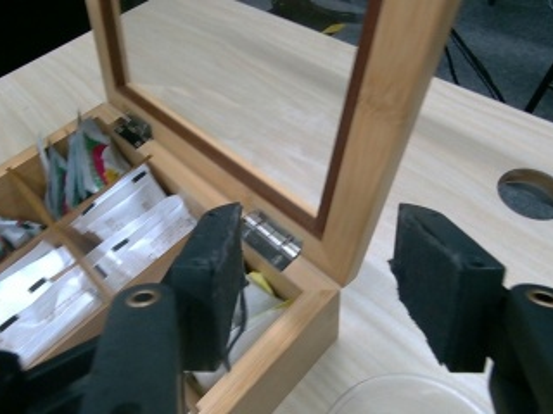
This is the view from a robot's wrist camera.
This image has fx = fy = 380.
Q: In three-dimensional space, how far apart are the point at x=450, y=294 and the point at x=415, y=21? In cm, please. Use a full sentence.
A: The Euclidean distance from the point at x=450, y=294 to the point at x=415, y=21 measures 7.8 centimeters.
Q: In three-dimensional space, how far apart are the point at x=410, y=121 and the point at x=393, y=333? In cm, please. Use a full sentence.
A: The Euclidean distance from the point at x=410, y=121 to the point at x=393, y=333 measures 15.6 centimeters.
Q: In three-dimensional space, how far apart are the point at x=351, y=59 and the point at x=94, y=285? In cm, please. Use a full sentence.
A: The Euclidean distance from the point at x=351, y=59 to the point at x=94, y=285 measures 16.7 centimeters.
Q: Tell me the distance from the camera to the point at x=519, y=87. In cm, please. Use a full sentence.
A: Measured from the camera, the point at x=519, y=87 is 125.1 centimeters away.
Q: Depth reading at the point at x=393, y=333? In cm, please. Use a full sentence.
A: The estimated depth of the point at x=393, y=333 from the camera is 23.3 centimeters.
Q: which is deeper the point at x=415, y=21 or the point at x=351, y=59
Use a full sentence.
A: Between the point at x=415, y=21 and the point at x=351, y=59, the greater distance from the camera belongs to the point at x=351, y=59.
